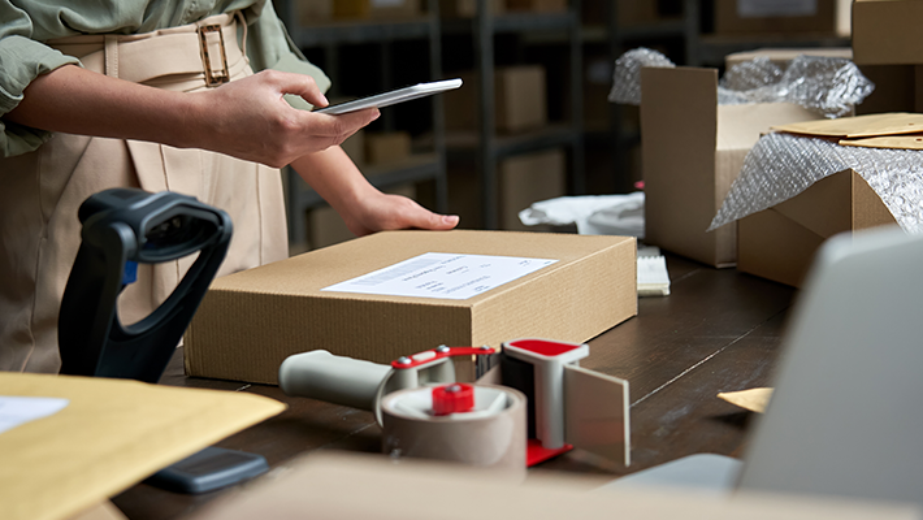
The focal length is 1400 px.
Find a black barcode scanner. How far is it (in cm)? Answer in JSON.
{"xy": [116, 268], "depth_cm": 89.7}
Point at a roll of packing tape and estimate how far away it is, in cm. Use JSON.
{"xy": [458, 429], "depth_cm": 90.1}
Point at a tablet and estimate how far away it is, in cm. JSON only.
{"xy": [393, 96], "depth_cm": 127.0}
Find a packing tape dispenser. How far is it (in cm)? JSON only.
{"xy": [510, 369], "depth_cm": 102.5}
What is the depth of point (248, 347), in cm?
121.5
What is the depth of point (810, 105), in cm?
178.1
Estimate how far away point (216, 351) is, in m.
1.23
